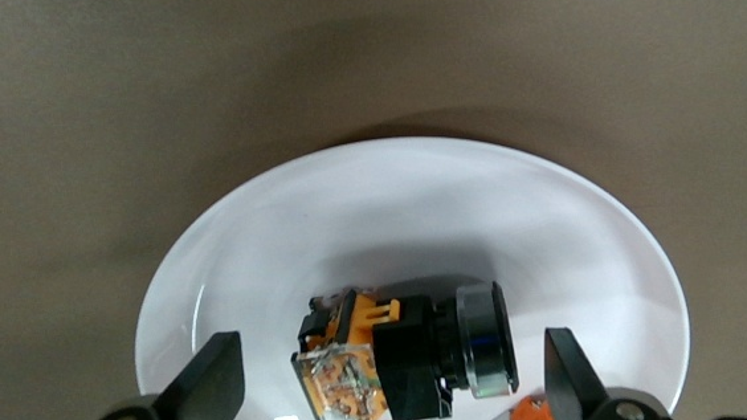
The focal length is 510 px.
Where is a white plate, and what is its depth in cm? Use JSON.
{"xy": [384, 212], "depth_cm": 16.5}
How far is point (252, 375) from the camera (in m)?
0.190
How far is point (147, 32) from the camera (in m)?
0.143
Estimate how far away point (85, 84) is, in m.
0.148
